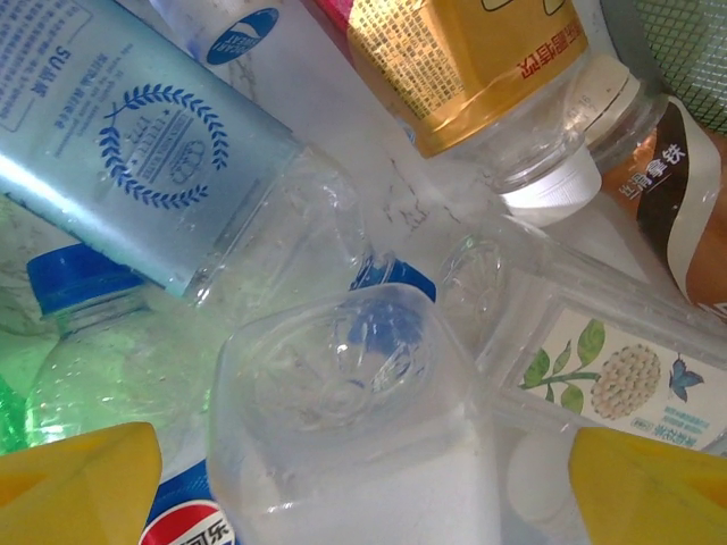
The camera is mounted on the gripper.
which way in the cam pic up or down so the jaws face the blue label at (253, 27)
up
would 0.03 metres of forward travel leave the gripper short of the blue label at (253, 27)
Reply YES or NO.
YES
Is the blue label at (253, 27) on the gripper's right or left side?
left
